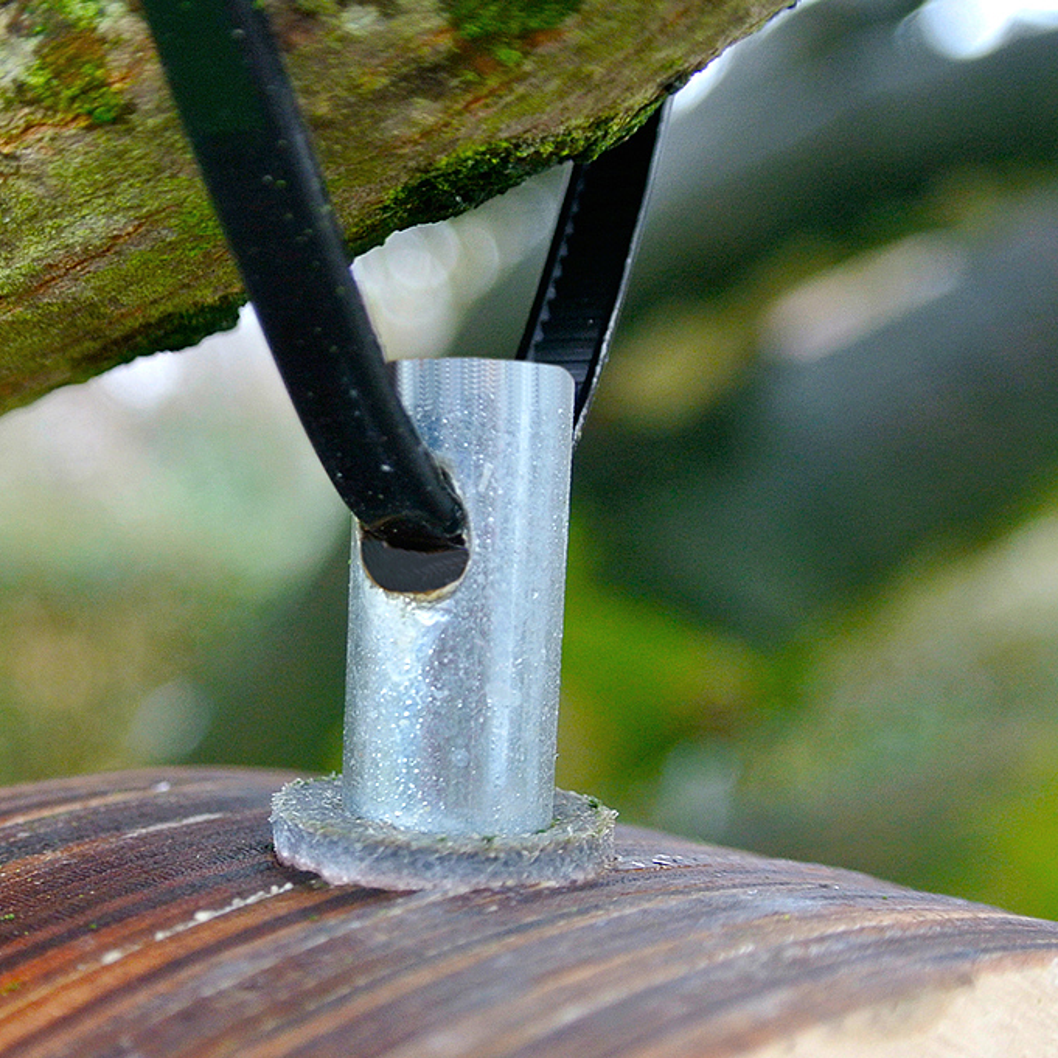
Query: What does the metal tube at 476,629 measure across? (Unit: meters)
Result: 0.012 m.
Query: Width of the black cable tie at 591,260 please. (Unit: meters)
Result: 0.004 m.
Query: Compute the norm of the vector from the metal tube at 476,629 to the black cable tie at 591,260. (Unit: meters)
Result: 0.024 m.
Query: What's the physical length of the metal tube at 476,629? (Unit: meters)
Result: 0.026 m.
